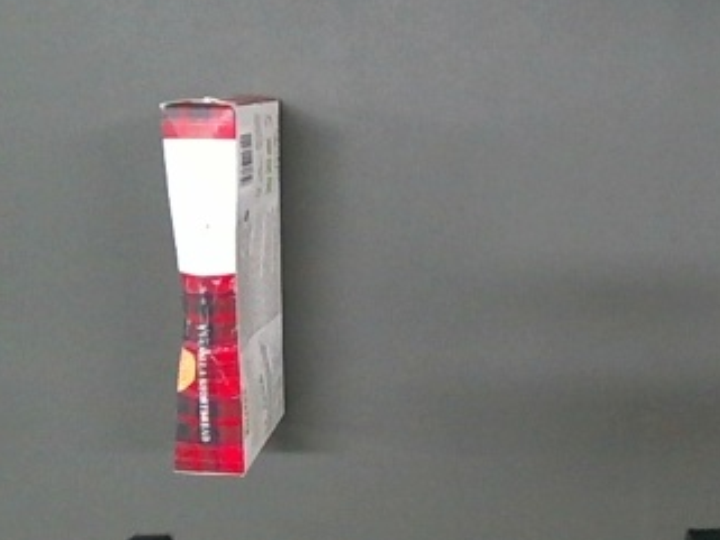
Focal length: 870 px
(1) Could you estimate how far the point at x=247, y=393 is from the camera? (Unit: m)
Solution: About 0.491 meters from the camera.
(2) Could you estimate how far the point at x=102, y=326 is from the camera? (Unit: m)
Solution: About 0.581 meters from the camera.
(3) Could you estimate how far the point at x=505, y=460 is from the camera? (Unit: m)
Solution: About 0.565 meters from the camera.
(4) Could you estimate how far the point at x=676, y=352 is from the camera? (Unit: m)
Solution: About 0.535 meters from the camera.
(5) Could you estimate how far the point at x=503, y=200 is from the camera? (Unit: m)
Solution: About 0.531 meters from the camera.
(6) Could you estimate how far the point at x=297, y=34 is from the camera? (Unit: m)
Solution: About 0.526 meters from the camera.
